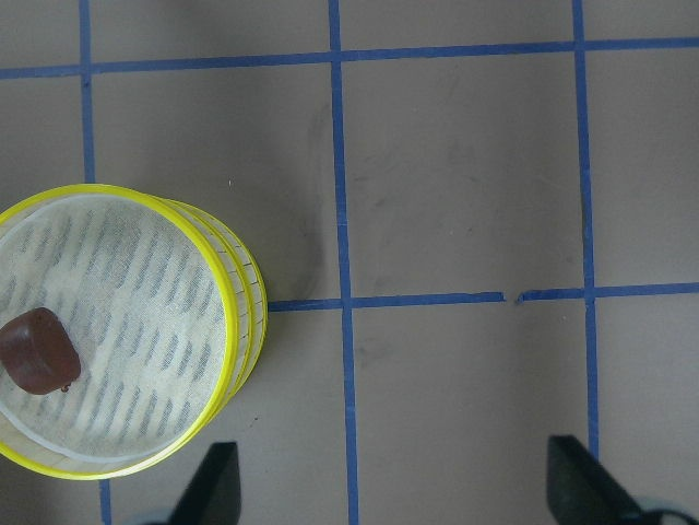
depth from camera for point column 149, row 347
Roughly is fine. 0.41 m
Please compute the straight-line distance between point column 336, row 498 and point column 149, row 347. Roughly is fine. 0.24 m
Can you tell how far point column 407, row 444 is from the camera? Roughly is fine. 0.50 m
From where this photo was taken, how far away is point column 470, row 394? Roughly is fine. 0.50 m
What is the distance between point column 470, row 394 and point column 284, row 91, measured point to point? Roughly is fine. 0.35 m
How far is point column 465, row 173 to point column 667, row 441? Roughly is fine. 0.33 m
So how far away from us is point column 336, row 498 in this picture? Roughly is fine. 0.50 m
